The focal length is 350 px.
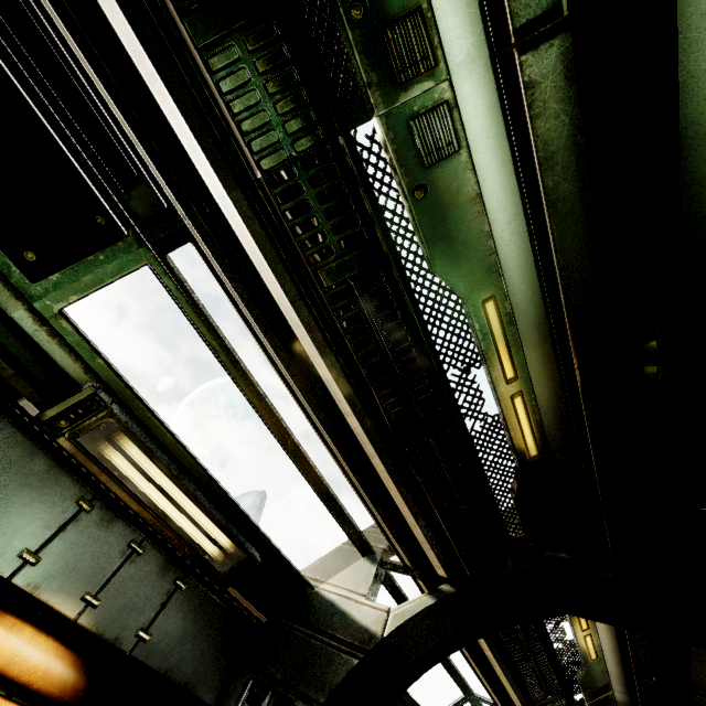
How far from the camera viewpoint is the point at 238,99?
1530 millimetres

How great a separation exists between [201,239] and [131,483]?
1.89 m

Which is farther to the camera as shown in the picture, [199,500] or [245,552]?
[245,552]

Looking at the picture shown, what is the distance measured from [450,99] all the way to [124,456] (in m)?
2.99

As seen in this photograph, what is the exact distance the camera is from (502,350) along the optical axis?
7.42ft

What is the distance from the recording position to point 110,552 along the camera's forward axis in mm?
2574

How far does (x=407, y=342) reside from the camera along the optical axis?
213 cm

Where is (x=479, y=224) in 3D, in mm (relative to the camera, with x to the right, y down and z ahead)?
(686, -698, 1916)

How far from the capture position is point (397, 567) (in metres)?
3.55

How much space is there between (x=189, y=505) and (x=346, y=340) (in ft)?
6.29

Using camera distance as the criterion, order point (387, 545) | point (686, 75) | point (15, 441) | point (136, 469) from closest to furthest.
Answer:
1. point (686, 75)
2. point (15, 441)
3. point (136, 469)
4. point (387, 545)

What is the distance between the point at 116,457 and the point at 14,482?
54 centimetres

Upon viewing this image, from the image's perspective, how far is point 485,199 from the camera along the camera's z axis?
1.86 meters

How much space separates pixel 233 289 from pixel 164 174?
2.16 feet

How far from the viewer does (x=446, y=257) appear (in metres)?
1.95

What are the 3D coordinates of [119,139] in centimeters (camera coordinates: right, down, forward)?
(-118, -108, 178)

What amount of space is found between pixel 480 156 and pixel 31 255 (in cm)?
253

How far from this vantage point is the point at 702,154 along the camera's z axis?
5.33ft

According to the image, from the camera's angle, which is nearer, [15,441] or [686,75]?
[686,75]

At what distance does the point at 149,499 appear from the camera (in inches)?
106

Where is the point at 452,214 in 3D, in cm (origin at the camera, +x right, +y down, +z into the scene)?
(53, -73, 187)

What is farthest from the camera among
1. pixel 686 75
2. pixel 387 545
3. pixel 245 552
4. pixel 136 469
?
pixel 387 545

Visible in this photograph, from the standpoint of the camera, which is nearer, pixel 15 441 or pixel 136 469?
pixel 15 441
